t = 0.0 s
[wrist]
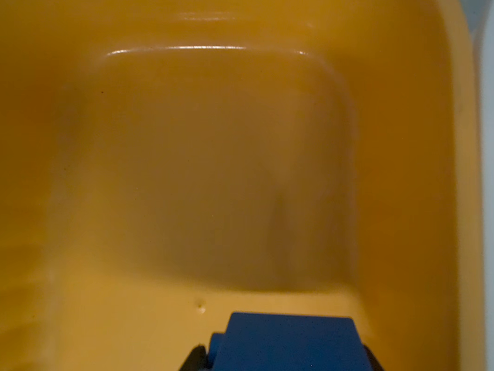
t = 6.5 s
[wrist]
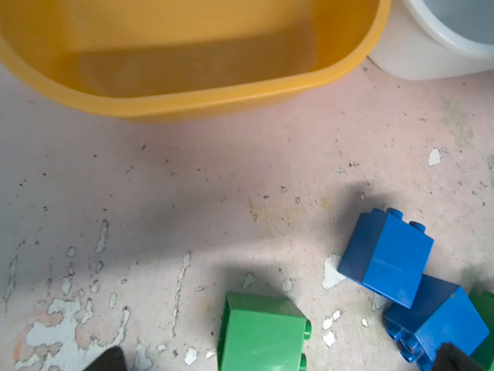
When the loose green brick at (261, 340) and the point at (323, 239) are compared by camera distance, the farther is the point at (323, 239).
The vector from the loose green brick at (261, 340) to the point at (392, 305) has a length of 95 millimetres.
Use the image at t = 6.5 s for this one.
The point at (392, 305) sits 192 millimetres from the camera.
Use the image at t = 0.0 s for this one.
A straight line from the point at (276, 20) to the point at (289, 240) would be 84 millimetres long.
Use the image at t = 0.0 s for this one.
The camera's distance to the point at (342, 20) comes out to 106 millimetres.
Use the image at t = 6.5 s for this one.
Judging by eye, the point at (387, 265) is 163 millimetres from the camera.
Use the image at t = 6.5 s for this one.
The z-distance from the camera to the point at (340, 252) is 193 millimetres.
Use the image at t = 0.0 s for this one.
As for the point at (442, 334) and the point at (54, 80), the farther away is the point at (54, 80).
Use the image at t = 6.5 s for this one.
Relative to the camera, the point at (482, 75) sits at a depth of 211 millimetres.
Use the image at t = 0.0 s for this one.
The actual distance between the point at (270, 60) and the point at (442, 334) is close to 114 millimetres.
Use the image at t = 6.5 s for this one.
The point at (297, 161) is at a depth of 192 millimetres.
